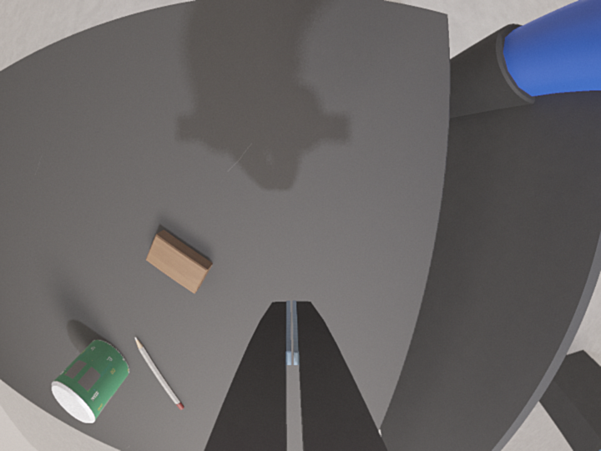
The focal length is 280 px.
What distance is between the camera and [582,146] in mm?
146

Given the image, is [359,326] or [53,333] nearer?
[359,326]

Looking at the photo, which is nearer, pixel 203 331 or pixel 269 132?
pixel 269 132

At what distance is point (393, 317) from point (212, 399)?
0.895ft

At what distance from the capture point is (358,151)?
246mm

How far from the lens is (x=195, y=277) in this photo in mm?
265

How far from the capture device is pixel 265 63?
228 mm

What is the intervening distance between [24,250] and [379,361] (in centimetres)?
54.3

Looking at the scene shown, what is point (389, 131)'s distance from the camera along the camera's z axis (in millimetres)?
239

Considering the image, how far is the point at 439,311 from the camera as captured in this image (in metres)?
0.41

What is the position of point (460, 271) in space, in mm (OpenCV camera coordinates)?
(232, 67, 364)

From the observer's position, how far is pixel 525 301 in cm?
21.7

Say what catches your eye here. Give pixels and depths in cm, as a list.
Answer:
- can (90, 380): 25.2 cm
- pencil (159, 375): 32.2 cm
- block (178, 260): 26.1 cm

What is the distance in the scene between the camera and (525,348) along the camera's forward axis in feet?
0.66

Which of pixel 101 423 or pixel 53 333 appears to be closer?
pixel 53 333

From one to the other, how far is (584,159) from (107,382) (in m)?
0.57

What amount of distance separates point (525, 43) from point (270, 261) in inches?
12.64

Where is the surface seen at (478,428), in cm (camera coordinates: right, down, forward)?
(21.7, 24.7, 23.5)
